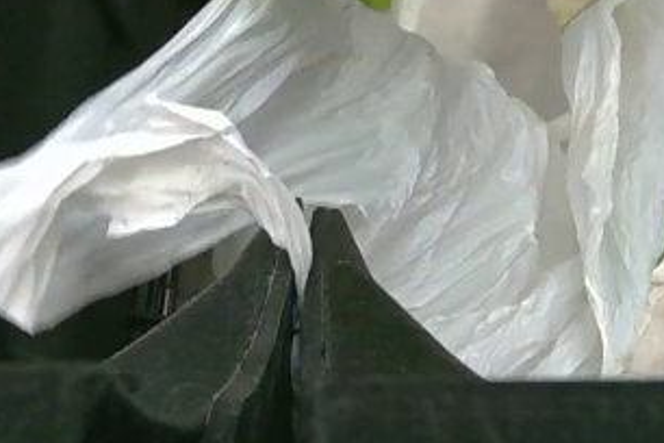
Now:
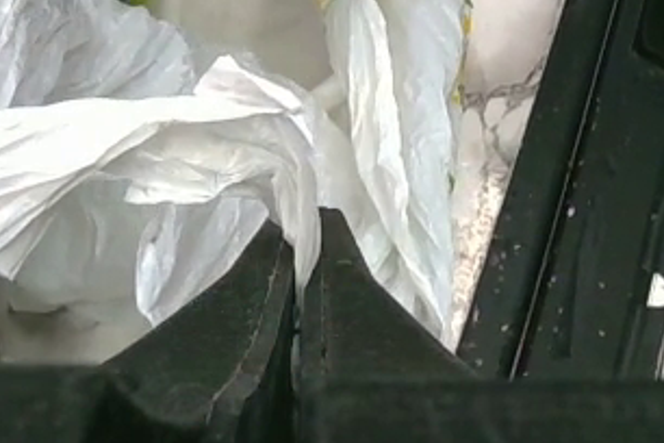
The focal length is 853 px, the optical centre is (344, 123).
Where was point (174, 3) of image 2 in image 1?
[415, 15]
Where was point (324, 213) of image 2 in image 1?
moved
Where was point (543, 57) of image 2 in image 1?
out of view
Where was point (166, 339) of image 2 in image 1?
on the gripper
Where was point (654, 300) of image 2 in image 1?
out of view
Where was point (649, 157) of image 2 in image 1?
out of view
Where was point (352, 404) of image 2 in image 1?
on the gripper
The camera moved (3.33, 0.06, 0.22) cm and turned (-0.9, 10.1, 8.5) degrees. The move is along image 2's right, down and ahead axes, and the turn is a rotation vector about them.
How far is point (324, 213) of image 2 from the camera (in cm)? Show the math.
In image 1: it moved, so can't triangulate
Depth by eye ≈ 14.1 cm
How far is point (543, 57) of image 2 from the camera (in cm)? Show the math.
In image 1: out of view, so can't triangulate
Depth by eye ≈ 43.6 cm
